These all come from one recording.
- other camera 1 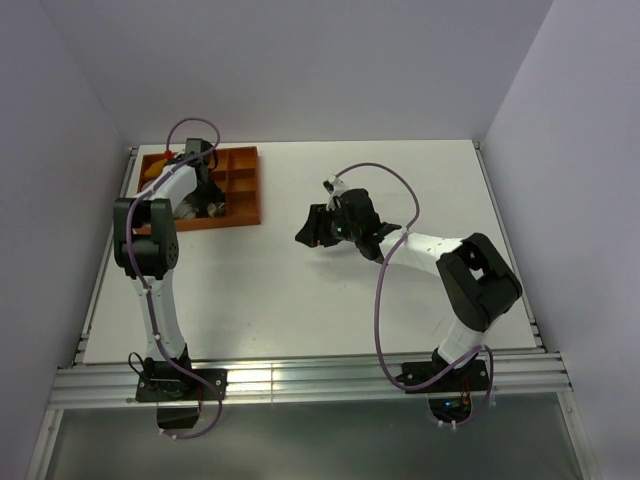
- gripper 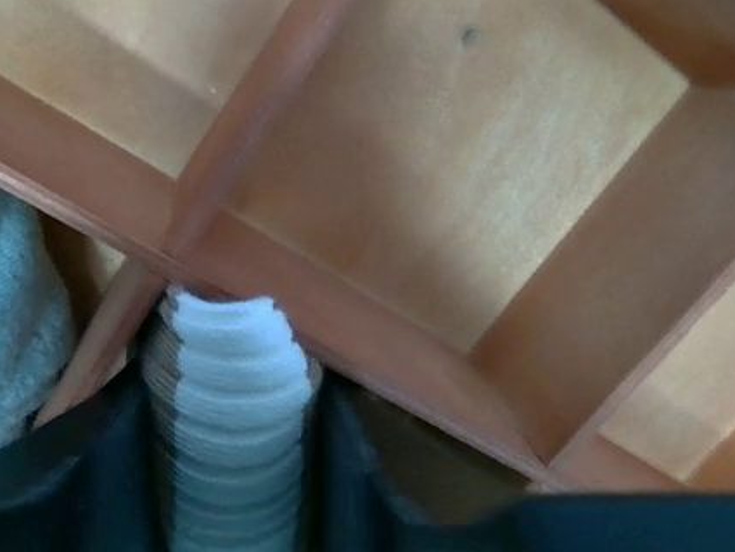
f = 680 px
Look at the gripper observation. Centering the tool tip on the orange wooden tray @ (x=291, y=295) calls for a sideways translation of 10 mm right.
